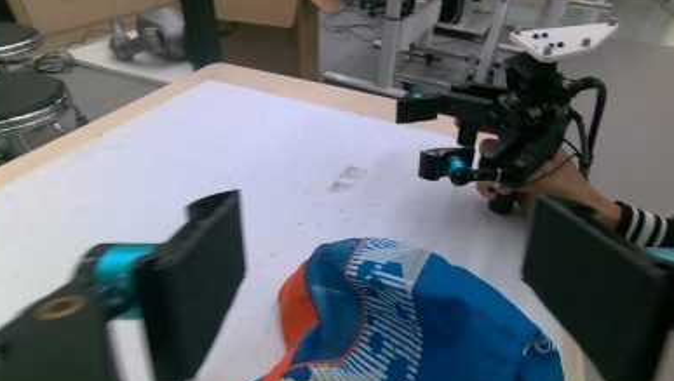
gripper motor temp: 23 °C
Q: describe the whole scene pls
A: A white table with a light wood edge fills most of the view, with a blue and orange cap-like fabric item at the front between the gripper's dark fingers. On the right, someone in a dark sleeve with a striped cuff holds a black gripper device with a white plate on top. Black round stools, cardboard and metal frames are visible in the background.
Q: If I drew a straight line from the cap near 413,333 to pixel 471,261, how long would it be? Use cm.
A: 13.8 centimetres.
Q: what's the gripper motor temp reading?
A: The gripper motor temp reads 23 °C.
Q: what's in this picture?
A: A blue and orange fabric item that looks like a cap lies on a white tabletop between dark gripper fingers, with a hand holding another gripper device nearby.
